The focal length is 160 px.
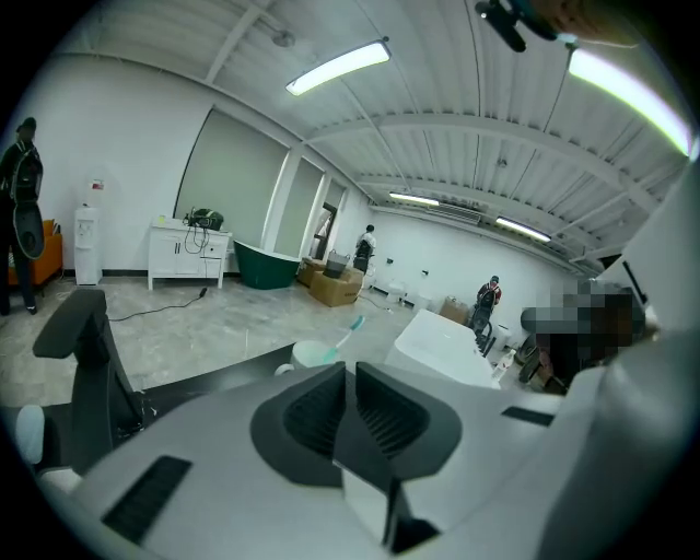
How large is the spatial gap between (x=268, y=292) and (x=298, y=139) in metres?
2.853

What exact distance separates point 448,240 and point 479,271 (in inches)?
44.62

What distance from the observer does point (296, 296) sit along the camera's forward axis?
2609mm

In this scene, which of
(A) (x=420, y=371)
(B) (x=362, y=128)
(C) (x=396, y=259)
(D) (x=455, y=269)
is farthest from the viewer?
(C) (x=396, y=259)

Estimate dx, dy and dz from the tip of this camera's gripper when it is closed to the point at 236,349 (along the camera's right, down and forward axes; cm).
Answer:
(-90.6, 48.7, 99.4)

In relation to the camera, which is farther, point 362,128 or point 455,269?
point 455,269

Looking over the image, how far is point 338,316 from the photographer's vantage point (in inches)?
95.65

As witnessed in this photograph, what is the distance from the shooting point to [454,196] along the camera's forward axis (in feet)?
8.921

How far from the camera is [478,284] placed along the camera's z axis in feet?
11.645

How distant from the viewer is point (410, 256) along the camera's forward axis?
4.443 m

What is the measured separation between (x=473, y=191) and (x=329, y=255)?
9.672 ft

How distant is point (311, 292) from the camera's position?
9.453 feet

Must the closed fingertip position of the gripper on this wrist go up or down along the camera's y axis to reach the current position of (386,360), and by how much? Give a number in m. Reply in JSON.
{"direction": "down", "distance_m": 0.440}

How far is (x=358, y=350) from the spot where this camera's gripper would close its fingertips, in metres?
1.775

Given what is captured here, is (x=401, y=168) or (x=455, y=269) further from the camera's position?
(x=455, y=269)

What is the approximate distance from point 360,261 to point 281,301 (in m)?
2.106

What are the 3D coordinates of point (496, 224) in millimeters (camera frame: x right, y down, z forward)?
(3533, -1375, 3145)

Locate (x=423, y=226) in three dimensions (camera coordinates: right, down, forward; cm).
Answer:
(202.3, -150.2, 423.8)

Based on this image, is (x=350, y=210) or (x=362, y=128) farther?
(x=350, y=210)

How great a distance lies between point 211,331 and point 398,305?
3.942m

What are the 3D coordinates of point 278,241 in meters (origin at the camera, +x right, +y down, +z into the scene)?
(-1.429, -0.794, 3.078)

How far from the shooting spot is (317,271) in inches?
111.71

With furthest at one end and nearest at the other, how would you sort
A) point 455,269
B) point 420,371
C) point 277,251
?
point 455,269 → point 277,251 → point 420,371

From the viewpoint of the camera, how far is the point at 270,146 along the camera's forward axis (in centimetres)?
221.9

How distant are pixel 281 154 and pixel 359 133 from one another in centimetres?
143.1

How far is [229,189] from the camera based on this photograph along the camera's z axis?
2028 millimetres

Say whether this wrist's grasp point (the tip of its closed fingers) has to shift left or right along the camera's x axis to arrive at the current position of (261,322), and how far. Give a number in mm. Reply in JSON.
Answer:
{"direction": "left", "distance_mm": 951}
